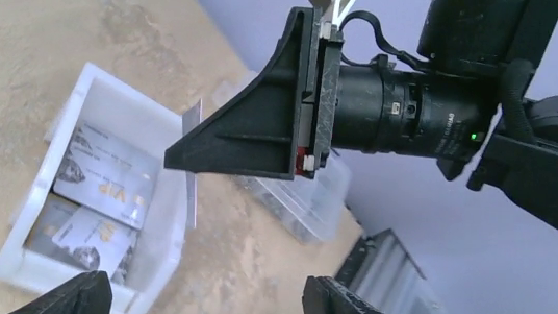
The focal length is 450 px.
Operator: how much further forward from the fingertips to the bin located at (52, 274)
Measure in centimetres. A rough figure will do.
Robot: 10 cm
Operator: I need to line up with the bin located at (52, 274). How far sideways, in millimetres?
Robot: 121 mm to the left
